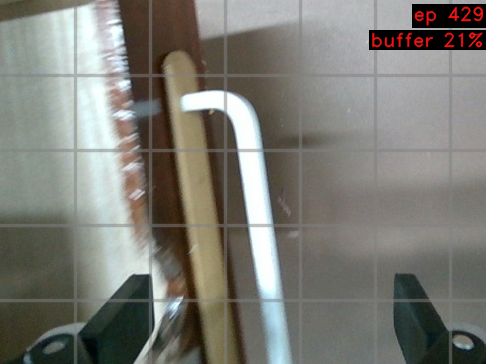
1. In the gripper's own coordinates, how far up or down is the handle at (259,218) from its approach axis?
24 millimetres up
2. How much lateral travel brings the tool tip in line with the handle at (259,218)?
6 millimetres to the left
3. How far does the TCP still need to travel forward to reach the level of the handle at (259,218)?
7 millimetres
